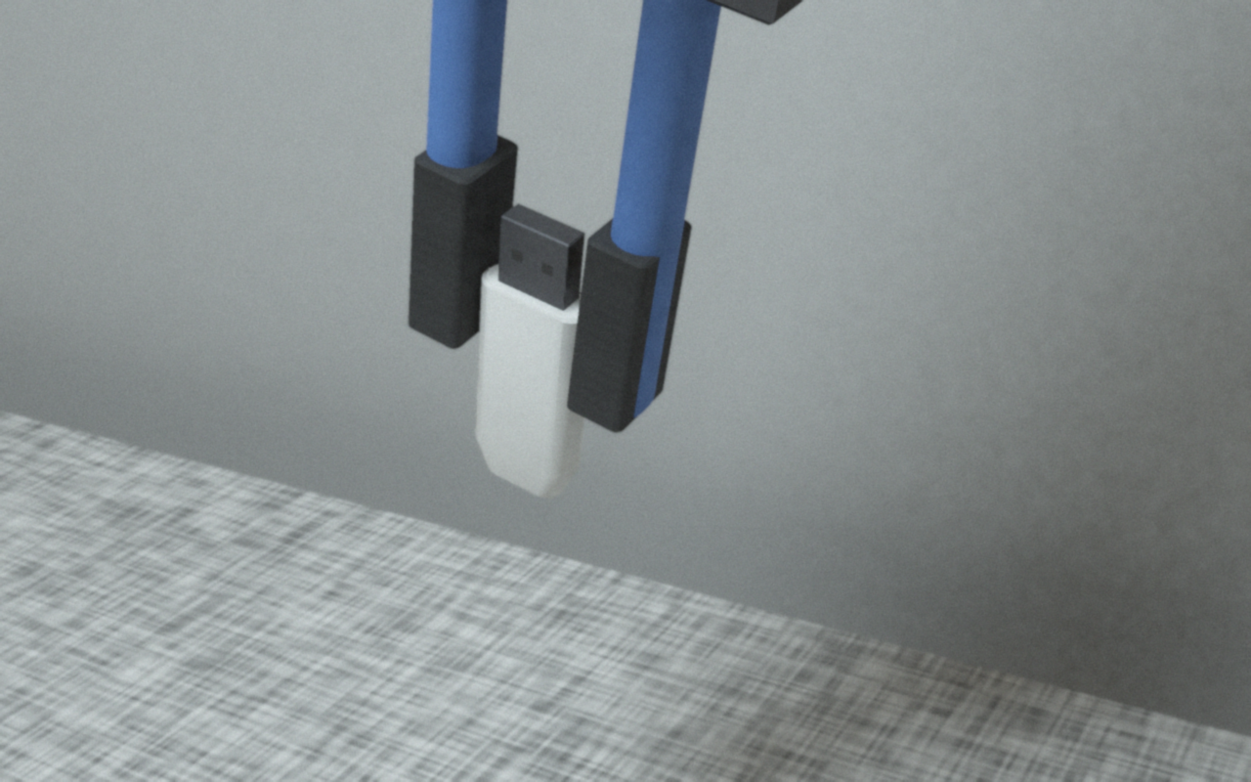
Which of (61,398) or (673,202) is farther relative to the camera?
(61,398)

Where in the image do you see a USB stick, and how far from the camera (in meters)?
(530, 353), 0.243 meters

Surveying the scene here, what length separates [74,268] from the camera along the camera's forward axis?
64.9 centimetres

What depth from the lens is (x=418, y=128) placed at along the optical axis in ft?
1.742

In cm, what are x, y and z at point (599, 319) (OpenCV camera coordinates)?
(-0.4, -1.0, 22.6)

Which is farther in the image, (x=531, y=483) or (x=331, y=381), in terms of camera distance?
(x=331, y=381)

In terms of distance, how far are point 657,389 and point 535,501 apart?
1.077 ft

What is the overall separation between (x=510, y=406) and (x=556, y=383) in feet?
0.038

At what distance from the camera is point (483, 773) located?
40.1 cm

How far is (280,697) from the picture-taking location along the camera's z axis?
1.431 ft

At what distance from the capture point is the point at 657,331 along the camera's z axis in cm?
23.1

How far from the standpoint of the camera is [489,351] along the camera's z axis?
248 mm

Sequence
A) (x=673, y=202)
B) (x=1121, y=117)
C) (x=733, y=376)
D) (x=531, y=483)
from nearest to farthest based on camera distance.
1. (x=673, y=202)
2. (x=531, y=483)
3. (x=1121, y=117)
4. (x=733, y=376)

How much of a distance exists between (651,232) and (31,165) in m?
0.491

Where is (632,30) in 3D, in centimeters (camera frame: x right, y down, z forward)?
(0.2, -10.6, 47.6)

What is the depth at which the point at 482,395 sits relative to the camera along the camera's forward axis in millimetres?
254

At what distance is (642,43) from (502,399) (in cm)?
7.1

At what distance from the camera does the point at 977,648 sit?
49.4cm
